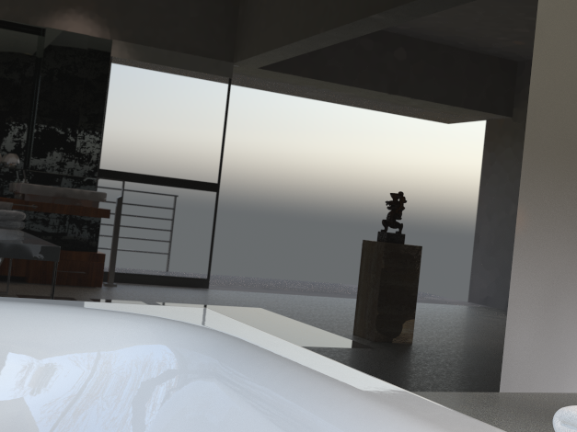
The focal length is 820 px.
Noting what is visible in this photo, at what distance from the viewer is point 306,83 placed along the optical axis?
12.2 ft

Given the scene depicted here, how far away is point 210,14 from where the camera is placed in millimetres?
3514

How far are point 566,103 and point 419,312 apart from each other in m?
1.43

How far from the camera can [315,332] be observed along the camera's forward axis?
380 cm

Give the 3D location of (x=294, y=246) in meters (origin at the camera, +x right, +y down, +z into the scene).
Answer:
(0.03, 0.14, 3.74)

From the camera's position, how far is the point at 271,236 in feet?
12.1

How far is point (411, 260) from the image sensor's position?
13.2ft

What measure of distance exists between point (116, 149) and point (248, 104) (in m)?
0.62

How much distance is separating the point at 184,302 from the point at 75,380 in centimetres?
161

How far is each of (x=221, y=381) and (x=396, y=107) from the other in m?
2.52

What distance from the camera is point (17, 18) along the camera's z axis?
3.17 meters

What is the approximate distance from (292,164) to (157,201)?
65 cm

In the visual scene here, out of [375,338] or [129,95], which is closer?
[129,95]

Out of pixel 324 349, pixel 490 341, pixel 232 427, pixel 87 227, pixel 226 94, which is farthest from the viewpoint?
pixel 490 341

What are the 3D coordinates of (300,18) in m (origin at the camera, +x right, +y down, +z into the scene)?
(0.05, -0.90, 3.70)

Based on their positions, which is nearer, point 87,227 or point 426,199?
point 87,227

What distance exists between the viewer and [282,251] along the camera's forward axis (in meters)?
3.71

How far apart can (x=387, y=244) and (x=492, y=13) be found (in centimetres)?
133

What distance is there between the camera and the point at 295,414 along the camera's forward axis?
1.37m

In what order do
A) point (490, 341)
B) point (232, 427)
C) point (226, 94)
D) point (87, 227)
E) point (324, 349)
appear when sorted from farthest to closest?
point (490, 341)
point (324, 349)
point (226, 94)
point (87, 227)
point (232, 427)

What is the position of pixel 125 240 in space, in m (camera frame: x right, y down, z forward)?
(-0.68, 0.10, 3.39)

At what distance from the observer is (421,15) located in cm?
398
